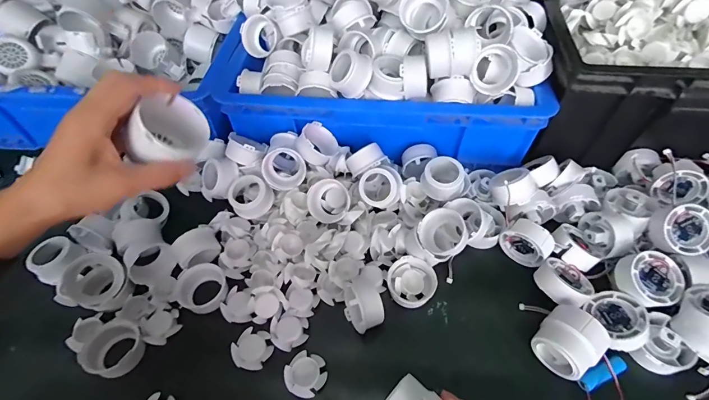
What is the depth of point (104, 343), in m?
0.365
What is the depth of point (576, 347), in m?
0.334
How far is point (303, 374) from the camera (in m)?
0.361
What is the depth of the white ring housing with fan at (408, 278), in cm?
41.7
